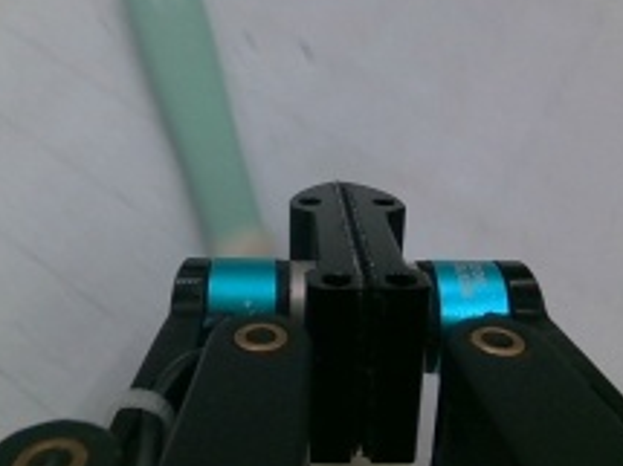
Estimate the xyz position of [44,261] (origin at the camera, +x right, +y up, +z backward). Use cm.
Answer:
(-5.2, -0.6, -12.1)

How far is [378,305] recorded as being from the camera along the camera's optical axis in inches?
3.00

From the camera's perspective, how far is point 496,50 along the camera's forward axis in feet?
0.531

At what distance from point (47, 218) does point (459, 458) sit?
0.093 meters

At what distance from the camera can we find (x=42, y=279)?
0.391 feet

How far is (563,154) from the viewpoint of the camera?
14.9 cm

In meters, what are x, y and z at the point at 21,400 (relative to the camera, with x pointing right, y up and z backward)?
(-0.051, -0.030, -0.109)

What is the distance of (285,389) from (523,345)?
0.088 ft

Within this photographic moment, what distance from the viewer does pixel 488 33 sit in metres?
0.164

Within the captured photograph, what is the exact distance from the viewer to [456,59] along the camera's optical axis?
0.521 ft

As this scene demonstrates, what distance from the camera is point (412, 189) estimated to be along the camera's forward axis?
13.9cm

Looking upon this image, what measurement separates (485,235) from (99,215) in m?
0.081

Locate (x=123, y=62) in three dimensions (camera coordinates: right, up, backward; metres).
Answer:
(-0.045, 0.040, -0.145)

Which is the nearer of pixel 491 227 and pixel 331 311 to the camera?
pixel 331 311

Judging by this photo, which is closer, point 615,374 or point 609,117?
point 615,374

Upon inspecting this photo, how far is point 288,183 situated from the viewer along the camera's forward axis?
0.136 meters

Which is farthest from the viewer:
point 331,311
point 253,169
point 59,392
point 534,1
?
point 534,1

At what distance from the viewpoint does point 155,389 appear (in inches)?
2.68

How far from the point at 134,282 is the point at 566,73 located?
0.118 meters

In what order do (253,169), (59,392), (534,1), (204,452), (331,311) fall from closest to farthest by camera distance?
(204,452) < (331,311) < (59,392) < (253,169) < (534,1)

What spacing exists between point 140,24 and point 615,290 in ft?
0.407
